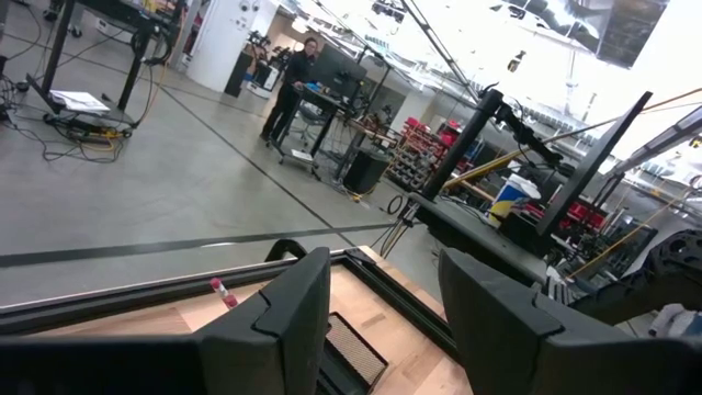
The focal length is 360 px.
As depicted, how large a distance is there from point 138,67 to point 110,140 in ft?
2.248

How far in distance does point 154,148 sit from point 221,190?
26.46 inches

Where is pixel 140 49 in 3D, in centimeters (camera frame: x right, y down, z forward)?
(-162.8, -115.1, 268.5)

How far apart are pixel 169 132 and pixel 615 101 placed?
4.708 meters

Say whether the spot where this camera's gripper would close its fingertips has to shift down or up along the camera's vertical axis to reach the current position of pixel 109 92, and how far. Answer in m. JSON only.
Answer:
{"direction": "up", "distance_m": 0.978}

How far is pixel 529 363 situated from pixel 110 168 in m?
2.724

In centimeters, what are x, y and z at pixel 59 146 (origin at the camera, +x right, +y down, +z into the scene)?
(-183.4, -33.8, 218.8)

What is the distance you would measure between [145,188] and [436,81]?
3.938m

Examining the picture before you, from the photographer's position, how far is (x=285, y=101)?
4204 millimetres

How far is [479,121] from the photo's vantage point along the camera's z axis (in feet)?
3.474

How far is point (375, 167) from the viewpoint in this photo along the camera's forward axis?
14.351 feet

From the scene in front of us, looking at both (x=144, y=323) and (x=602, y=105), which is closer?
(x=144, y=323)

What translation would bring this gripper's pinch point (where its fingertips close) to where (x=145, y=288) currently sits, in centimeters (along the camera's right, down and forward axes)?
(-25.2, 8.2, 29.8)

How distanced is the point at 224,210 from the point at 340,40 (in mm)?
3609

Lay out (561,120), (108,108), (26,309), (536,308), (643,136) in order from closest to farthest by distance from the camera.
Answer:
(536,308)
(26,309)
(108,108)
(643,136)
(561,120)

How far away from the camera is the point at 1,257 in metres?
1.334

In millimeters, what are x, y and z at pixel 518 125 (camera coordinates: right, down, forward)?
(512, -234, 1103)

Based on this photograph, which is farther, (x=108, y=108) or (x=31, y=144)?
(x=108, y=108)

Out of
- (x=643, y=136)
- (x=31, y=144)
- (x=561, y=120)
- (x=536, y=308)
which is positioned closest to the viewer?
(x=536, y=308)

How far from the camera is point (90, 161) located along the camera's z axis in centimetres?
220.6

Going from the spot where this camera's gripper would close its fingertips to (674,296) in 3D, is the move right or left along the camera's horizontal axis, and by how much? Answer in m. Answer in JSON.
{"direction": "right", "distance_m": 0.381}

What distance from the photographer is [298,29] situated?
5.169m

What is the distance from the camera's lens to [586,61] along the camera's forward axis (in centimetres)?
394.1

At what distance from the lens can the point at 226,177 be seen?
9.984 feet

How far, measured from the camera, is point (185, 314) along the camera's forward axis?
1.401 feet

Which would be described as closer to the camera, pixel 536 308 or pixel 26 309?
pixel 536 308

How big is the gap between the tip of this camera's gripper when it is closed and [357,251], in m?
0.718
